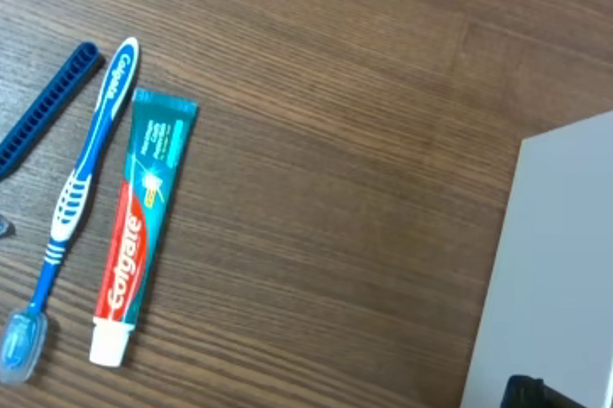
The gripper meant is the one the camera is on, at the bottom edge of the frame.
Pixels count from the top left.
The blue toothbrush @ 27,324: how far in front of the fingers, along the direction the hand points? Report lengths in meters. Return JSON.
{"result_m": 0.148}
Under 0.1 metres from my fingertips to the toothpaste tube @ 163,114? Return JSON.
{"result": false}
Should you shift left or right to be lined up with the blue toothbrush @ 27,324? Return JSON.
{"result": "left"}
